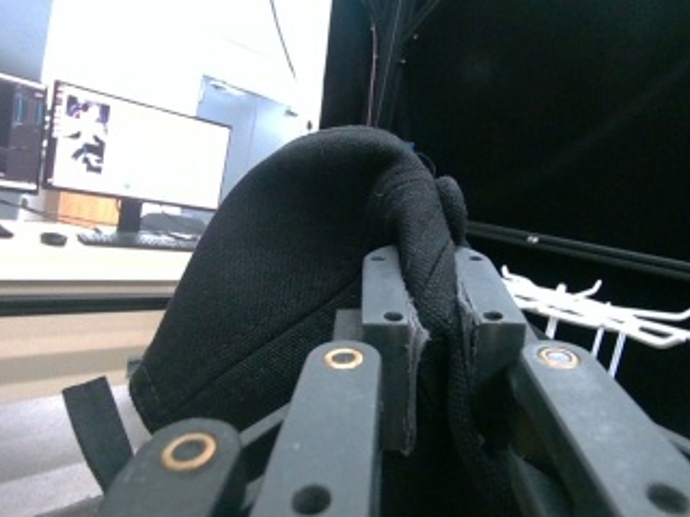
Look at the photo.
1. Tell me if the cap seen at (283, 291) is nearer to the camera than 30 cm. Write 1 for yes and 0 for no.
1
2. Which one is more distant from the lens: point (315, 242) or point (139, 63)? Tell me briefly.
That would be point (139, 63).
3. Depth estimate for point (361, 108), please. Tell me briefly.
Point (361, 108) sits about 160.0 cm away.
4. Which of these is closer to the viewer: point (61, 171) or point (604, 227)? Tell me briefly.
Going with point (604, 227).
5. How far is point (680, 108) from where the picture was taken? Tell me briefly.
102.0 cm or so.
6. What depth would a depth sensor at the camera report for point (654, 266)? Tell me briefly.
105.0 cm.
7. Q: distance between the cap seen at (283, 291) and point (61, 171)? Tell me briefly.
Looks like 177.4 cm.
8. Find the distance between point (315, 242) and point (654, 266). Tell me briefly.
It's about 115.6 cm.
